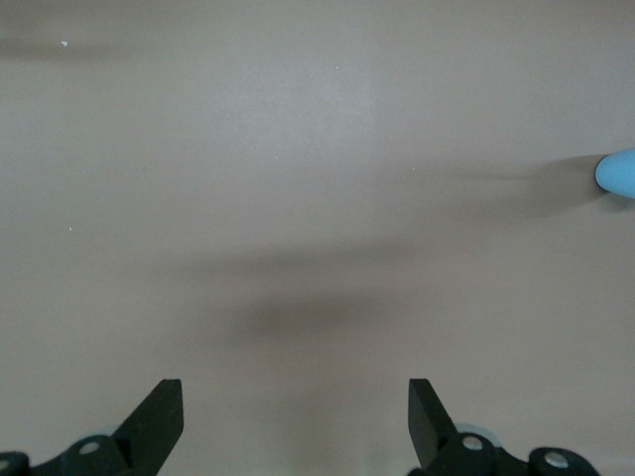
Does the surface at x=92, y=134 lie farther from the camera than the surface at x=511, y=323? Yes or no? No
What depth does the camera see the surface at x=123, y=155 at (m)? 0.537 metres
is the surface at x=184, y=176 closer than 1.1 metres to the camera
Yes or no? Yes
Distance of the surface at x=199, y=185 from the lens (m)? 0.551 metres
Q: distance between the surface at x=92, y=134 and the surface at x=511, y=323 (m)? 0.690 metres
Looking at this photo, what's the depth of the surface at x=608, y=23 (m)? 0.530 metres
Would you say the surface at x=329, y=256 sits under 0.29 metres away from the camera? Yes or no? No
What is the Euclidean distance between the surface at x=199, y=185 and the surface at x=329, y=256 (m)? 0.215 metres
